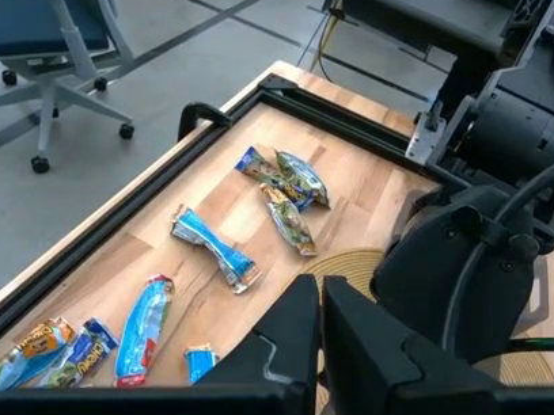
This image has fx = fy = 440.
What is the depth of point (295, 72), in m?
0.906
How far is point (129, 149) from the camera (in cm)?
187.4
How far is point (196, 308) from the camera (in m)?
0.489
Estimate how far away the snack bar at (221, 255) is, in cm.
55.8
